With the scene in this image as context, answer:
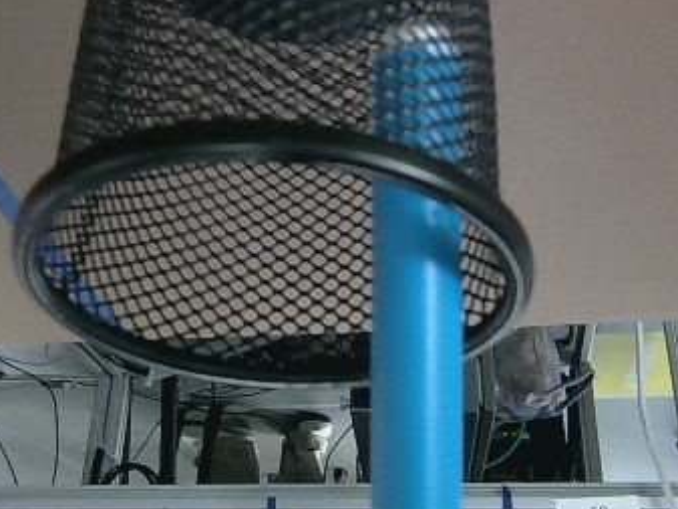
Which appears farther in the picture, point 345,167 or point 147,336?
point 147,336

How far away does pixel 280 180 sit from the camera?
205 millimetres

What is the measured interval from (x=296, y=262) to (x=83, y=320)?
0.162ft

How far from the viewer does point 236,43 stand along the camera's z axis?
5.76 inches

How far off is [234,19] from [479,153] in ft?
0.150

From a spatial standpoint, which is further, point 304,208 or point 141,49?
point 304,208

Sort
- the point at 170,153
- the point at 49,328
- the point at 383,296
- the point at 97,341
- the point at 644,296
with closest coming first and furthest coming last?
the point at 170,153 → the point at 383,296 → the point at 97,341 → the point at 644,296 → the point at 49,328

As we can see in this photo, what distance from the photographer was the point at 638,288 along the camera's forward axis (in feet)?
1.194

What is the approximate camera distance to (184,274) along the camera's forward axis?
199mm

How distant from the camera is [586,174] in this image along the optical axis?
29.8 centimetres

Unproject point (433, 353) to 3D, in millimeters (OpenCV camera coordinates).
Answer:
(15, 16, 152)

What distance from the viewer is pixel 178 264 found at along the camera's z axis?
0.649 feet

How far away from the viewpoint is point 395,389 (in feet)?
0.501

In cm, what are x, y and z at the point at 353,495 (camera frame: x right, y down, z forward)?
(1.5, 26.1, 99.8)

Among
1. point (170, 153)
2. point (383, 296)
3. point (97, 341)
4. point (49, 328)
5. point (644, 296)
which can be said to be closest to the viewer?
point (170, 153)

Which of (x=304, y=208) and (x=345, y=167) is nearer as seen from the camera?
(x=345, y=167)

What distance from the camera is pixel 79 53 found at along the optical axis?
16.2 centimetres

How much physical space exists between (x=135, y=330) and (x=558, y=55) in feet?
0.441

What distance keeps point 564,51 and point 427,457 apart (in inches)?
5.48

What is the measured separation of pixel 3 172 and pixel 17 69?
2.23 inches

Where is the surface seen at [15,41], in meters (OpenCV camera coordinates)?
(-0.088, -0.058, 0.251)

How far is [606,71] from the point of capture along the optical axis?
25.5 centimetres
